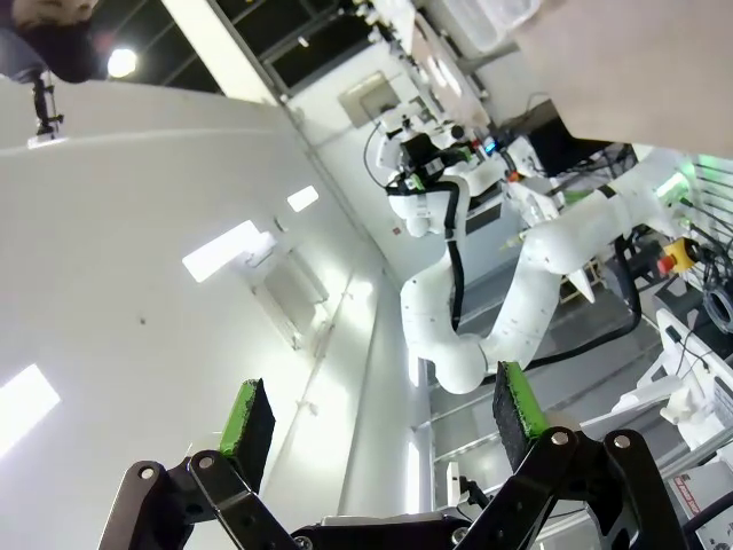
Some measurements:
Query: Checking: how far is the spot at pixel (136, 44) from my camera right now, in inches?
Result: 141.8 in
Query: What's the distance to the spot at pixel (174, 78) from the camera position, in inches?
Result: 152.5 in
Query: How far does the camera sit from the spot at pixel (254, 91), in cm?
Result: 411.4 cm
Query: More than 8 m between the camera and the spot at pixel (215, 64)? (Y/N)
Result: N
